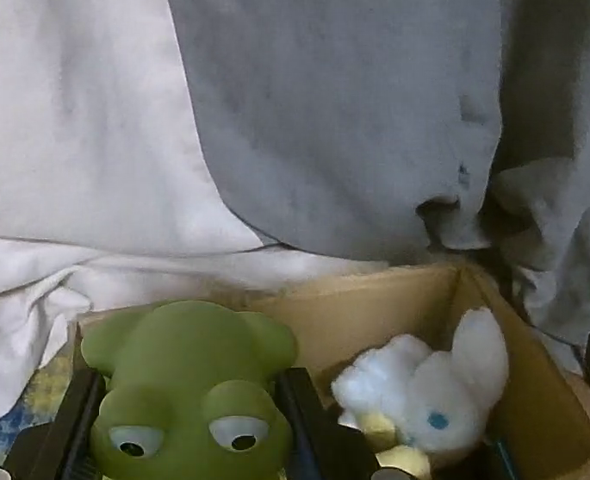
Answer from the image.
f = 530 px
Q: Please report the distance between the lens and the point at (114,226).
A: About 14 inches.
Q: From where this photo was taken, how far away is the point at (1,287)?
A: About 14 inches.
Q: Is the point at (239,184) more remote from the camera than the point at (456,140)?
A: Yes.
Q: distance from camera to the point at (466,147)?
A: About 15 inches.
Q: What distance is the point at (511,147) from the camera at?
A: About 16 inches.
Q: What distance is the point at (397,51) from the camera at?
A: About 12 inches.
